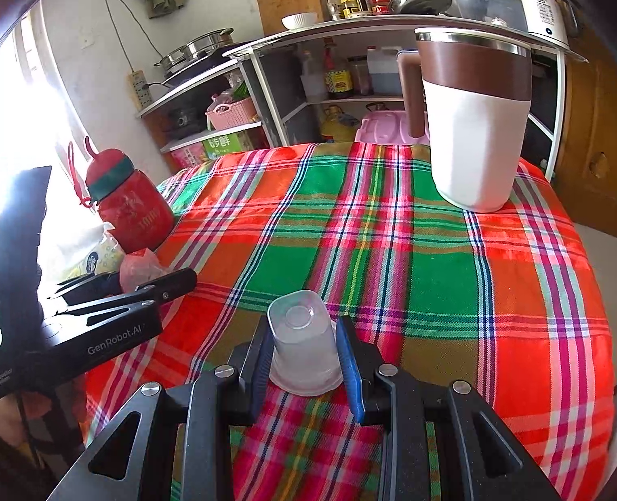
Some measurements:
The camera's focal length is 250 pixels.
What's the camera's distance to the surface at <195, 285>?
The surface at <195, 285> sits about 0.18 metres away.
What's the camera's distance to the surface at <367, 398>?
The surface at <367, 398> sits about 0.07 metres away.
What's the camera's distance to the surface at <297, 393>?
The surface at <297, 393> sits about 0.11 metres away.
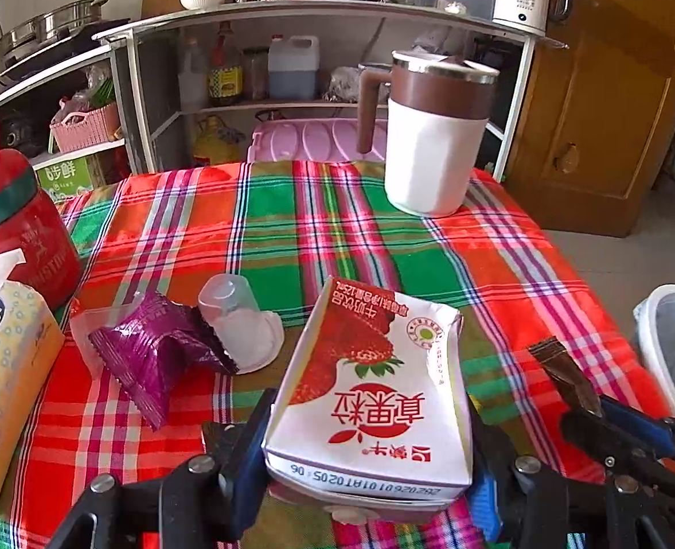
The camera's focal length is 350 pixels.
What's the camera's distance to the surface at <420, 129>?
The surface at <420, 129> sits about 0.25 metres away.
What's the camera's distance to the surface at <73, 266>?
The surface at <73, 266> sits about 0.22 metres away.
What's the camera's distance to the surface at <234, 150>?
The surface at <234, 150> sits about 1.13 metres away.
